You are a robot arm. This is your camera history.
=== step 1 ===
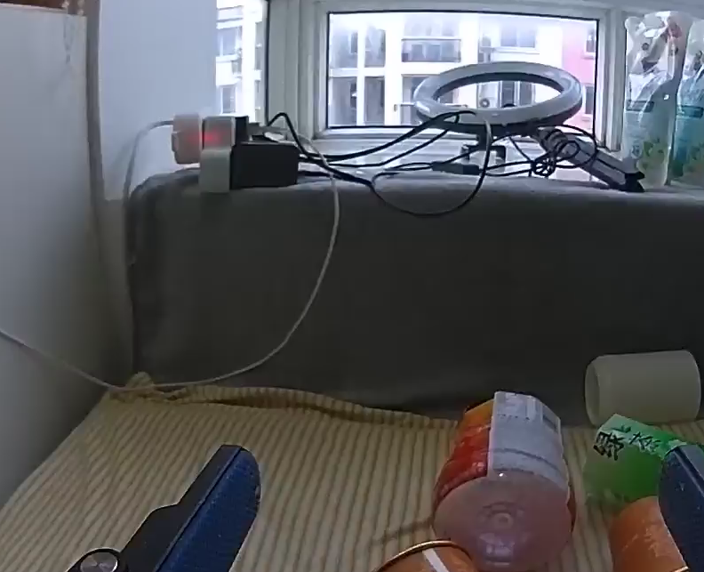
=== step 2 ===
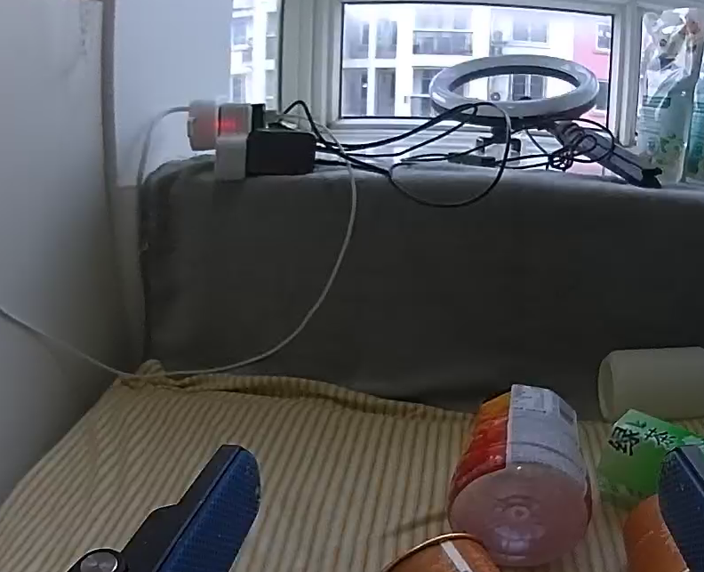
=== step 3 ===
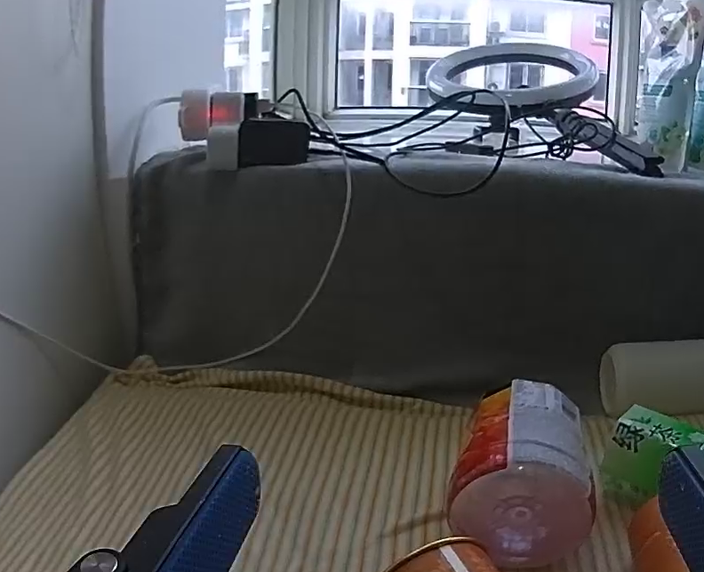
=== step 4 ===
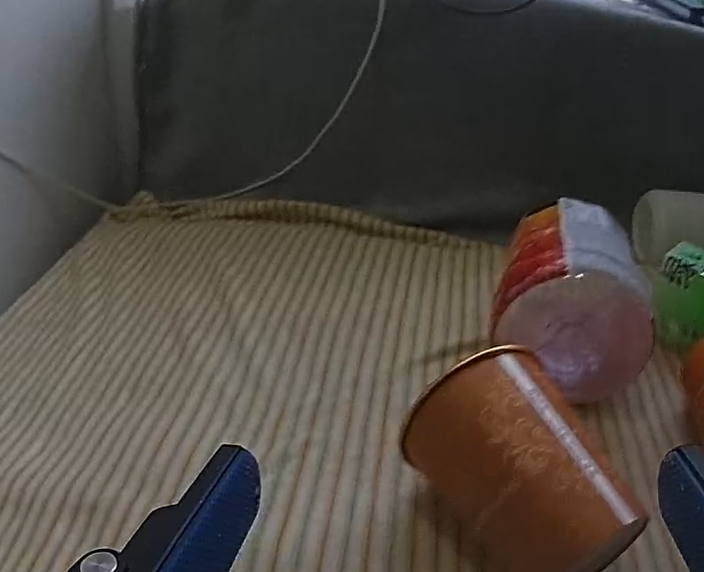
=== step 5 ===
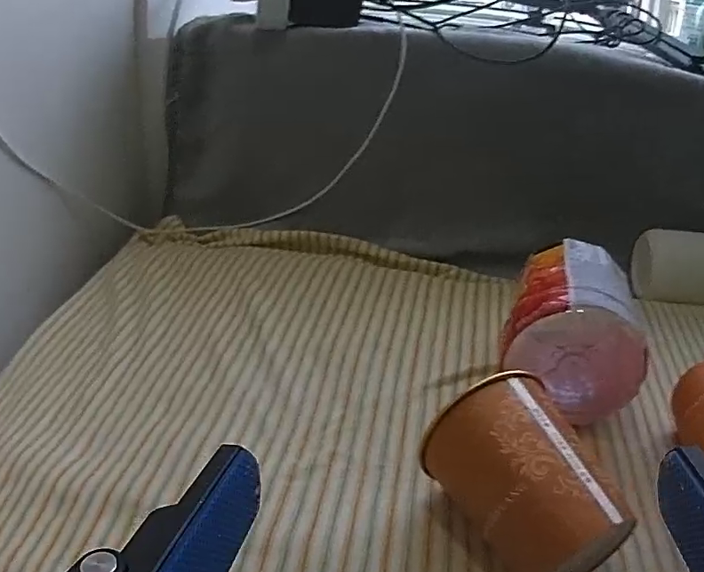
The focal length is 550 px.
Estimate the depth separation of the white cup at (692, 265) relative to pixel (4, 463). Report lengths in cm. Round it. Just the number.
14
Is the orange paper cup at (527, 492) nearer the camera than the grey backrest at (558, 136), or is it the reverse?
orange paper cup
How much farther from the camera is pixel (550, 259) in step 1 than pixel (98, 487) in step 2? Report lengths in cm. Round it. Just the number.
9
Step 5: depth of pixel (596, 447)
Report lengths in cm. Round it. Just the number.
28
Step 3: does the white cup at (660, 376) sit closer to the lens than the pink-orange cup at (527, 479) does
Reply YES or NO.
NO
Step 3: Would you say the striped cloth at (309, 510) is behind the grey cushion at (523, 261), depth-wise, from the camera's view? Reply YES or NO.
NO
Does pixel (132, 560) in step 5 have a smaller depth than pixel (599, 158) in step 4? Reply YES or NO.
YES
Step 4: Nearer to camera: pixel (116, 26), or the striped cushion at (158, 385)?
striped cushion at (158, 385)
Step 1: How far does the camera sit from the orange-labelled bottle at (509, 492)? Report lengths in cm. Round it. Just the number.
27
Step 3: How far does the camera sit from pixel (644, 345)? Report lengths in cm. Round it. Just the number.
43
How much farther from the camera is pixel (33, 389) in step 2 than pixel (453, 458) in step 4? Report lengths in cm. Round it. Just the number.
25
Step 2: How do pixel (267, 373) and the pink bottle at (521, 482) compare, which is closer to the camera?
pink bottle at (521, 482)
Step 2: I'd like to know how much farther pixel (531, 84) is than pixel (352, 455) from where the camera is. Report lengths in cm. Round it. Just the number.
38
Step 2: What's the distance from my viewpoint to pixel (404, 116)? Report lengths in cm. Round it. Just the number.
123
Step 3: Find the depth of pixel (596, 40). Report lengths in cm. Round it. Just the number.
107
